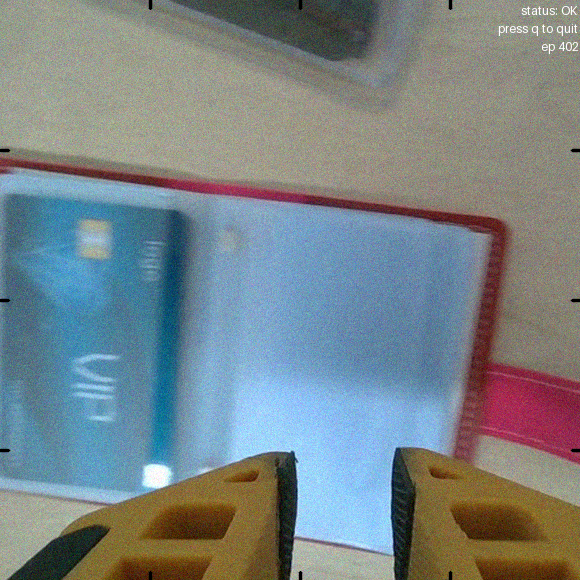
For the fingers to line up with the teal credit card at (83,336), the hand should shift 78 millimetres left.
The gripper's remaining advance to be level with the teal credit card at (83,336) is 55 millimetres.
